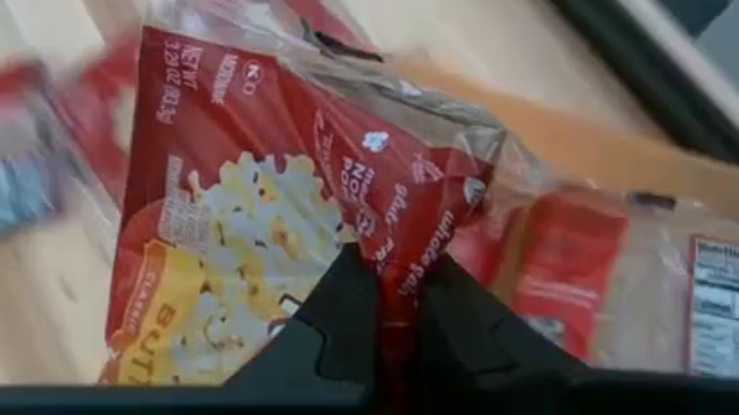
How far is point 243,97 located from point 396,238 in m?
0.04

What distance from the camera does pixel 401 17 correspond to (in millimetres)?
320

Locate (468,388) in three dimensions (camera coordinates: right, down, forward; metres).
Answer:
(0.010, 0.020, 0.066)

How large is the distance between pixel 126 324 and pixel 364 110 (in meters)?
0.07

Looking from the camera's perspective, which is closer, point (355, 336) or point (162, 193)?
point (355, 336)

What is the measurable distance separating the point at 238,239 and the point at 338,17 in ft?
0.78

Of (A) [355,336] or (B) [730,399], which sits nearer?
(B) [730,399]

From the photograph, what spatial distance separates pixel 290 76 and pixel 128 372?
2.64 inches

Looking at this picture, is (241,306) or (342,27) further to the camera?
(342,27)

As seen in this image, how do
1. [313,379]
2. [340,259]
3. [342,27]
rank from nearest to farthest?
[313,379] → [340,259] → [342,27]

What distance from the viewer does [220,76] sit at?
0.12 m

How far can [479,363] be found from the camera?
0.07 m

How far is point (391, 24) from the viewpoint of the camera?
31.9cm

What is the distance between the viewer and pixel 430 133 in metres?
0.10

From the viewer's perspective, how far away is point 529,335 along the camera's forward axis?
0.07 m

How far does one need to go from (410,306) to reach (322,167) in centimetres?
3.3

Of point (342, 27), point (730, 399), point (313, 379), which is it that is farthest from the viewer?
point (342, 27)

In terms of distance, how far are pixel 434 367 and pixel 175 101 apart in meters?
0.08

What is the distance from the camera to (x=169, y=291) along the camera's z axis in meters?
0.12

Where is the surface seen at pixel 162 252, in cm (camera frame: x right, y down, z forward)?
(-4.3, 0.9, 11.9)

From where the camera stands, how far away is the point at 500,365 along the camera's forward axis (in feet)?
0.22

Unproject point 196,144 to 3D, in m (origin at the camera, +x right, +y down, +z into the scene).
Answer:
(-0.036, -0.013, 0.118)

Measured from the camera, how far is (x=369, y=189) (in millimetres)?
100
